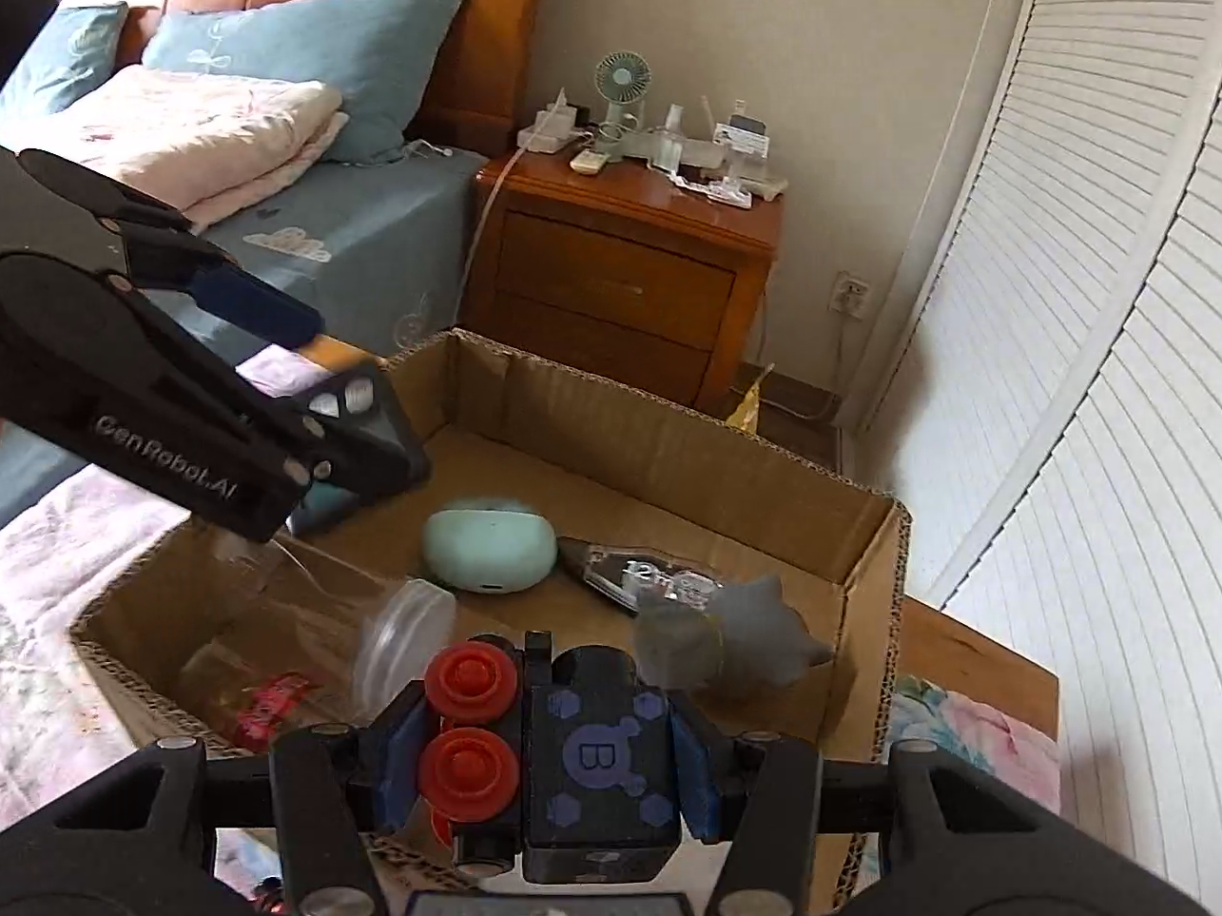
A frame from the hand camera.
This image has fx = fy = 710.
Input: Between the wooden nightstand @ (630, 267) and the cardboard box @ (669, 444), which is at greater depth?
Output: the wooden nightstand
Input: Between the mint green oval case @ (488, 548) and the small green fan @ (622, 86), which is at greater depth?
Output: the small green fan
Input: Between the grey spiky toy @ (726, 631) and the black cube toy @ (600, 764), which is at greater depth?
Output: the grey spiky toy
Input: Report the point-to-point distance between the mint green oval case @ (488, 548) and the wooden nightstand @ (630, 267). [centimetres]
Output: 85.9 cm
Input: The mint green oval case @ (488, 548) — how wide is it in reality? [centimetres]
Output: 6.0 cm
